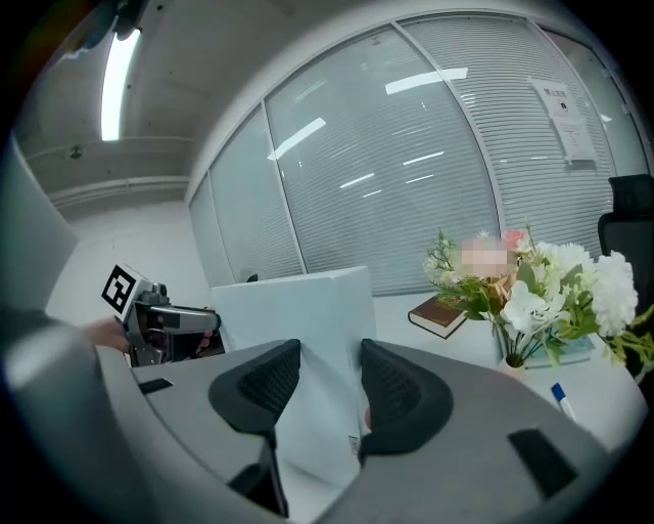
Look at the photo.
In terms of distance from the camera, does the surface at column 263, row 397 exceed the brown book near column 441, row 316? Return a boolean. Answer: False
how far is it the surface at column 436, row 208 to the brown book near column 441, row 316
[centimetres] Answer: About 49.4 cm
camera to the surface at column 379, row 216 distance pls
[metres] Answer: About 0.764 m
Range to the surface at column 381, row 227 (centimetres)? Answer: About 77.3 cm
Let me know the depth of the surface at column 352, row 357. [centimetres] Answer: About 9.7 cm
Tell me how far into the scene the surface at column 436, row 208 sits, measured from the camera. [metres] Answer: About 0.619 m
